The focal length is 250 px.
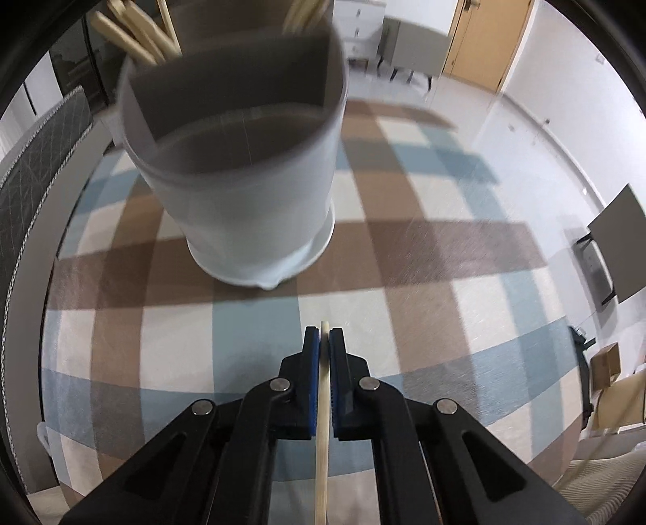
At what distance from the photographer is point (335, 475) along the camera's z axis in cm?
12.2

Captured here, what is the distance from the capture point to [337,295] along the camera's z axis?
0.18 meters

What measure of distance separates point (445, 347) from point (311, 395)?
0.13m

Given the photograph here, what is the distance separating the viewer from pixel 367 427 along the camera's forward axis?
0.07 meters

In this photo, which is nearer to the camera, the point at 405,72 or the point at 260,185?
the point at 260,185

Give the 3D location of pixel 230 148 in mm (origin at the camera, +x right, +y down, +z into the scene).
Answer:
(-39, -55, 92)

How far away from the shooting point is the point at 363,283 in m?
0.18

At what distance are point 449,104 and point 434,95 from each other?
132 mm

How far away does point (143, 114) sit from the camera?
0.08 meters

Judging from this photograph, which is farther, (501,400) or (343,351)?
(501,400)

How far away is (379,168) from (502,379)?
0.24 meters

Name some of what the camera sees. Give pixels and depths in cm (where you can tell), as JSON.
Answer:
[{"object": "wooden chopstick", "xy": [321, 423]}, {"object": "white utensil holder", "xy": [246, 210], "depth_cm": 10.0}, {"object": "checked tablecloth", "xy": [444, 291], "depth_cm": 18.6}]

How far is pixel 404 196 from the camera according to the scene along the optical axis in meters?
0.23

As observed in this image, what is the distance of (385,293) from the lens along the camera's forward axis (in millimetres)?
182

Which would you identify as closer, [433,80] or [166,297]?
[166,297]

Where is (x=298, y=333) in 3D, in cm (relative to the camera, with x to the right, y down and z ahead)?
(-1.6, 3.9, 16.4)

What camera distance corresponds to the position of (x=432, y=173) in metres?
0.25

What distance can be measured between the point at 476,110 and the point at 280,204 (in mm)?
1959
